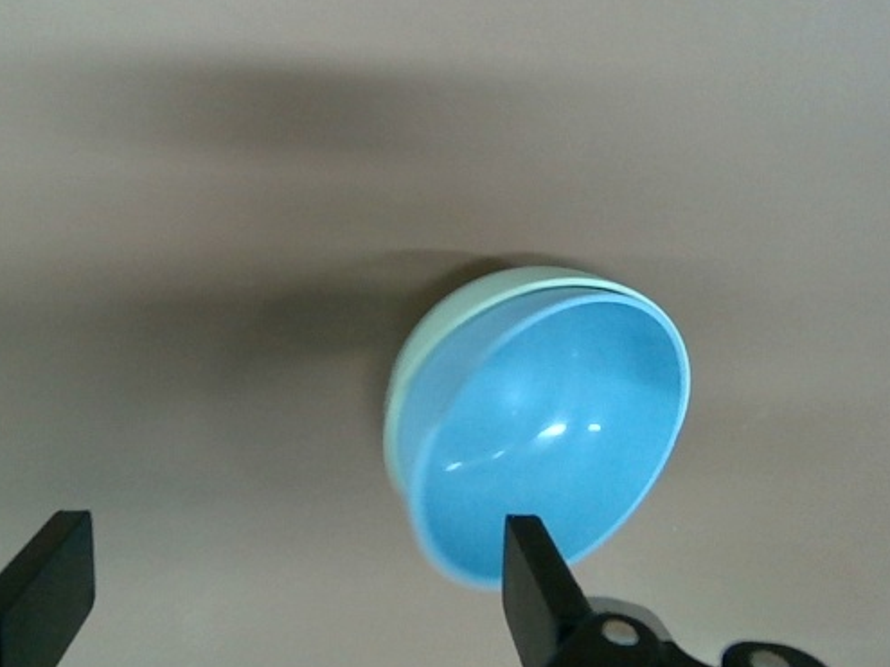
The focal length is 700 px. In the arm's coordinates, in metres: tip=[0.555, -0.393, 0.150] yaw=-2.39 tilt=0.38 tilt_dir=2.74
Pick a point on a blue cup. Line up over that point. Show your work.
Blue cup: pixel (538, 394)
Spot straight below the gripper: (261, 260)
Gap right in the image ≈ 0.126 m
Gap up in the image ≈ -0.073 m
Image right, in the arm's axes = (cos(yaw), sin(yaw)) = (cos(-2.39), sin(-2.39)) = (-0.731, -0.683)
Image up, in the arm's axes = (-sin(yaw), cos(yaw)) = (0.683, -0.731)
Move = gap right × image right + gap up × image up = 0.126 × (-0.731, -0.683) + (-0.073) × (0.683, -0.731) = (-0.142, -0.033) m
New position = tip + move = (0.555, -0.393) + (-0.142, -0.033) = (0.413, -0.426) m
Distance to move = √((-0.142)² + (-0.033)²) = 0.146 m
Lined up to begin with (within 0.02 m)? 0.146 ≥ 0.02, so no
